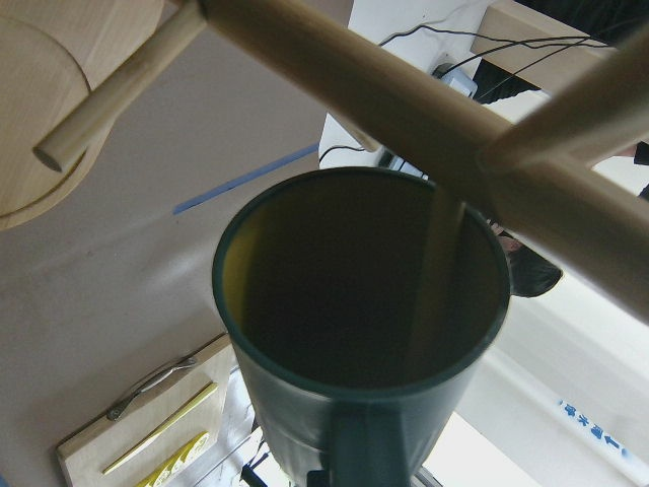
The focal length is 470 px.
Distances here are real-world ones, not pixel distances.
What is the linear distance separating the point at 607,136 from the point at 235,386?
30.07 inches

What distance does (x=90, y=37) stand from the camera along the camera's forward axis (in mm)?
259

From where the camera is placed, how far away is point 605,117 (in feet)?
0.35

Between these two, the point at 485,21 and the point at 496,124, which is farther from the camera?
the point at 485,21

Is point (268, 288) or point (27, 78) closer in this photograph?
point (268, 288)

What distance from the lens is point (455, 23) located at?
0.84m

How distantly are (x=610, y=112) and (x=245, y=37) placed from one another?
12.3 centimetres

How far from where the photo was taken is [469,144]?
14.1cm

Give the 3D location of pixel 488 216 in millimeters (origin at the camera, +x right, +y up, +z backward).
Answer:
(51, 9, -146)

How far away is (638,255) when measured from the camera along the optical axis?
0.12 metres

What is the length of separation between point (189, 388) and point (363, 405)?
578 mm

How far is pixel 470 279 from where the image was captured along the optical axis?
0.14m

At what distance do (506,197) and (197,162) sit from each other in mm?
313

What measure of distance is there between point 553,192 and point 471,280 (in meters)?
0.04

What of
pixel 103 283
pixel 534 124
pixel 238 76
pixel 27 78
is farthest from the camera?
pixel 103 283

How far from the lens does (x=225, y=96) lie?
0.38m

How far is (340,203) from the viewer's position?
6.17 inches

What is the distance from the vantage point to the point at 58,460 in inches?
20.19

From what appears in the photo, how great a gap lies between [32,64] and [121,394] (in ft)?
1.30

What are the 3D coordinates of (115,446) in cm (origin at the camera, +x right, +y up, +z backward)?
(-25.2, -24.3, -56.6)

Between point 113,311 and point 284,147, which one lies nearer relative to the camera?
point 113,311

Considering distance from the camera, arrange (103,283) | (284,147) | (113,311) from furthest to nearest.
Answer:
(284,147)
(113,311)
(103,283)

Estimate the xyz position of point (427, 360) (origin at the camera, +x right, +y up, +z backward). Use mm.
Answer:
(36, -40, -164)
